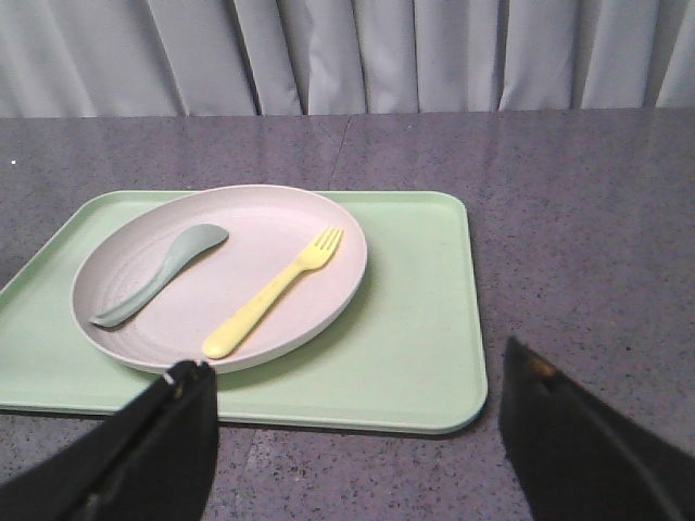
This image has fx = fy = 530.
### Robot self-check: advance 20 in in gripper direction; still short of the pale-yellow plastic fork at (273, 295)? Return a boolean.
false

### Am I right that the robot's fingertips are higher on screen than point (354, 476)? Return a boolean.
true

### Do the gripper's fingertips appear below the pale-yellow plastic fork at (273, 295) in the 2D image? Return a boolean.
true

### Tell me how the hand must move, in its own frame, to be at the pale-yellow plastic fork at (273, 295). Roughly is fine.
6 cm left, then 11 cm down, then 27 cm forward

